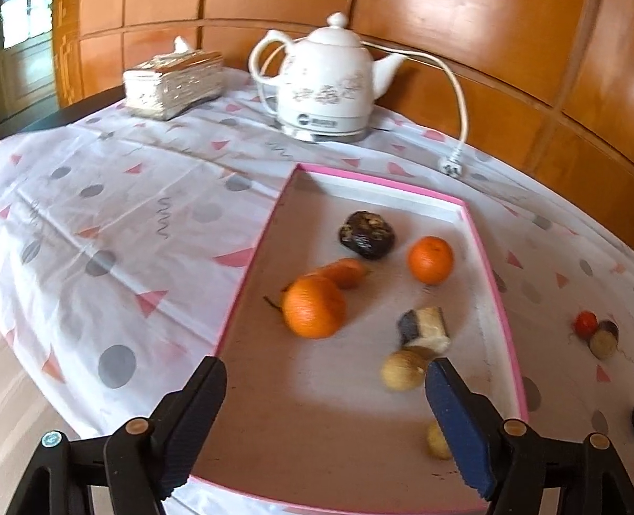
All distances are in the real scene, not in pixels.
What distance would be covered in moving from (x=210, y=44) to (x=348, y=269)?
70.3 centimetres

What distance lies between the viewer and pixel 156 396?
0.542 ft

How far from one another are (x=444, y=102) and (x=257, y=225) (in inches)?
15.90

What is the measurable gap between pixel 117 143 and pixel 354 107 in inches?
14.26

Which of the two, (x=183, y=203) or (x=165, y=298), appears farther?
(x=183, y=203)

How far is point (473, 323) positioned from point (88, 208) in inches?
15.58

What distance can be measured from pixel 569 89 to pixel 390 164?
13.92 inches

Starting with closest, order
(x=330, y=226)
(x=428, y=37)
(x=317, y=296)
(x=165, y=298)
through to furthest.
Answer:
(x=317, y=296)
(x=165, y=298)
(x=330, y=226)
(x=428, y=37)

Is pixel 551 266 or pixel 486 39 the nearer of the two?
pixel 551 266

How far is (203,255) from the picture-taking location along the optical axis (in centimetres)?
25.7

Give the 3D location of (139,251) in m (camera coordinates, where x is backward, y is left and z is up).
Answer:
(-0.249, 0.154, 0.007)

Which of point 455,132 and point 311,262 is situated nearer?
point 311,262

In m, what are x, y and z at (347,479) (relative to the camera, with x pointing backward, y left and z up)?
(-0.144, -0.016, -0.120)

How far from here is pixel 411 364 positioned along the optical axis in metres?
0.176

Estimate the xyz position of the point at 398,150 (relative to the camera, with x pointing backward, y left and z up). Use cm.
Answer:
(-47.4, -12.6, 16.9)

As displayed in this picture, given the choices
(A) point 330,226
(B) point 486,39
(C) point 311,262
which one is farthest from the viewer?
(B) point 486,39

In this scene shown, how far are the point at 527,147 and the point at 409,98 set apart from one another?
0.736ft

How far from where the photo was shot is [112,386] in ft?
0.540

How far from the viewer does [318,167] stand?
33.0 cm

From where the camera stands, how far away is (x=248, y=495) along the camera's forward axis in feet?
0.359

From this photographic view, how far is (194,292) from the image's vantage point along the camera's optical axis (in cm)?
22.6

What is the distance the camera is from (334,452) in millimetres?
155

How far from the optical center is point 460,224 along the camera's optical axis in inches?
12.51
